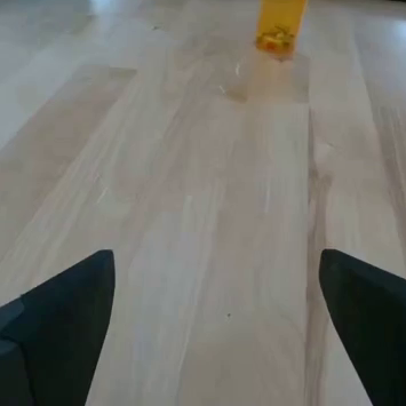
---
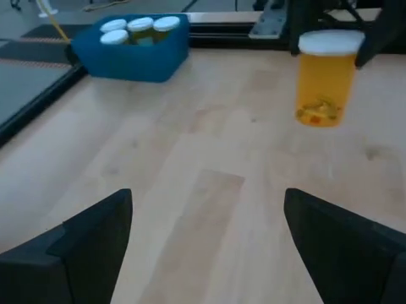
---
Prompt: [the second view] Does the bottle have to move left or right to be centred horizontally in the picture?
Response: right

